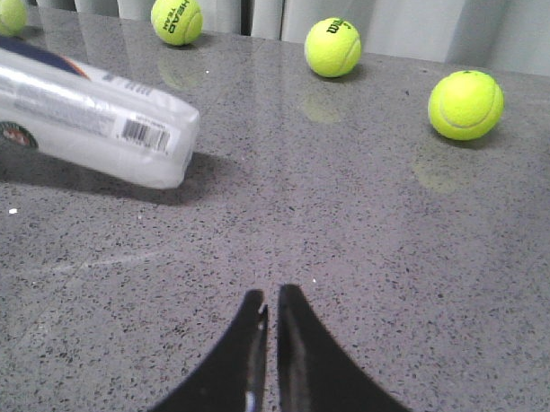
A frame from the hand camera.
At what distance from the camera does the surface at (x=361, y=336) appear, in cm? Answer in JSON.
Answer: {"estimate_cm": 26.7}
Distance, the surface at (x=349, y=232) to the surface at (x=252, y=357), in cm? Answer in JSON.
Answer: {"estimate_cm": 26.3}
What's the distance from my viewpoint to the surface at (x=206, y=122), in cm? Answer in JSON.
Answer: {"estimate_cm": 45.9}
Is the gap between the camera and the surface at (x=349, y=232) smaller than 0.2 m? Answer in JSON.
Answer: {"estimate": false}
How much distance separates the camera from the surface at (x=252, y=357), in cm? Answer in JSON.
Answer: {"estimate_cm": 8.0}
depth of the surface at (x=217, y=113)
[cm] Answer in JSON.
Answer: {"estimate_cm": 47.6}
